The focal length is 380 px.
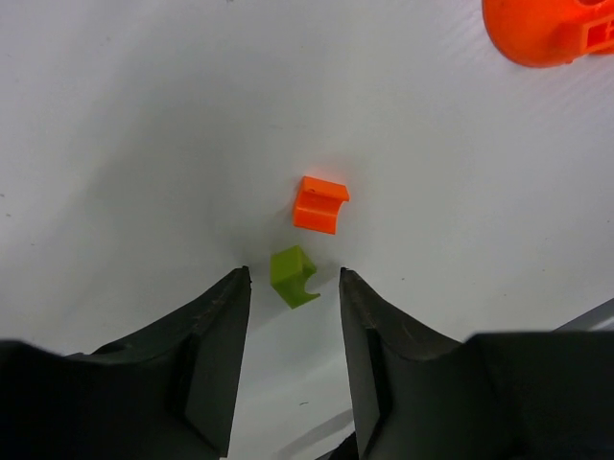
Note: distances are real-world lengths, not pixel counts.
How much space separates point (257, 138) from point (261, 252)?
0.047 metres

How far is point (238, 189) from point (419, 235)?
0.240 feet

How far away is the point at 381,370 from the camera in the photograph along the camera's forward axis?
0.069 meters

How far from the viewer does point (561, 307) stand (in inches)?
7.15

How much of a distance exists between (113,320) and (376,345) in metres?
0.135

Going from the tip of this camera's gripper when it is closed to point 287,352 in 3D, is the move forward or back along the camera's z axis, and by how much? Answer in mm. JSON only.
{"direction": "forward", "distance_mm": 36}

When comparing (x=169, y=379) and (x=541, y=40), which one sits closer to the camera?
(x=169, y=379)

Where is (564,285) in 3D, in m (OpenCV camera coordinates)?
(0.118, 0.025, 0.173)

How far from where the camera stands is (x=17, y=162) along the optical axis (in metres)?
0.120

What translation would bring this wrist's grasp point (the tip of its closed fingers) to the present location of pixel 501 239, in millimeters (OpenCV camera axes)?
(85, -15, 5)

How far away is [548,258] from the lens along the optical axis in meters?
0.162

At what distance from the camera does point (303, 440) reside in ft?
0.775

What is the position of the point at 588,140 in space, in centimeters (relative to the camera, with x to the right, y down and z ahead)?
(9.8, -3.2, 13.1)

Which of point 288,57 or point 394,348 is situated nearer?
point 394,348

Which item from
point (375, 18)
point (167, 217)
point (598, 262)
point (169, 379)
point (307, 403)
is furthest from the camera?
point (307, 403)

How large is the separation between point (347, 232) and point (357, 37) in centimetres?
6.8

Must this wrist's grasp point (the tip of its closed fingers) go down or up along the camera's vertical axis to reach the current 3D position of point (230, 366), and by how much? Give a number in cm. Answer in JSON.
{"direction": "down", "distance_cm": 2.4}

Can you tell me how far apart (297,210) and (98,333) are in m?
0.112

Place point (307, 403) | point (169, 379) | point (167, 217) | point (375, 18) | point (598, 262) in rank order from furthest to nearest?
point (307, 403) → point (598, 262) → point (167, 217) → point (375, 18) → point (169, 379)

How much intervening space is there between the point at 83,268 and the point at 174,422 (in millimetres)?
103

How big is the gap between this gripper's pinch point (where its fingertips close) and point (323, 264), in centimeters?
1.4

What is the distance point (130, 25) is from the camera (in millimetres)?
101

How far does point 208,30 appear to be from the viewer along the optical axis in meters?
0.104

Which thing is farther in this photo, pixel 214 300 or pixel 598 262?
pixel 598 262

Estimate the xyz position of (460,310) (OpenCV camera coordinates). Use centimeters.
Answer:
(7.1, 3.8, 17.7)

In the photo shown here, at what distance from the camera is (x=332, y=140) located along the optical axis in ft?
0.409

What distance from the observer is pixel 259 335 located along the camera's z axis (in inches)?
6.96
